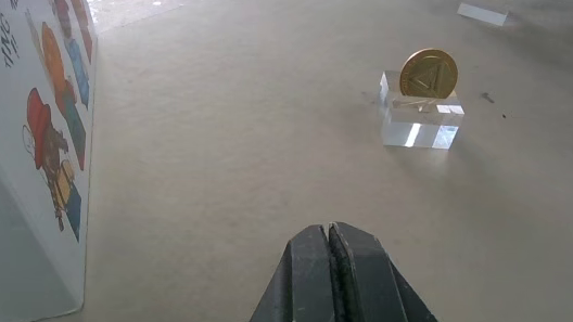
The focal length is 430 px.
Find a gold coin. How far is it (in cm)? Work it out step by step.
Pixel: (429, 74)
Opposite edges: (402, 70), (457, 75)
Apparent size = √((457 − 402)² + (75 − 70)²) = 55 px
Actual size ≈ 2.6 cm
Depth = focal length × actual size ÷ apparent size = 430 × 2.6 ÷ 55 = 20.3 cm
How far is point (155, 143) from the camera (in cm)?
19.0
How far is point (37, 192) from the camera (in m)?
0.11
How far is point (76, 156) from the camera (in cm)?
15.6
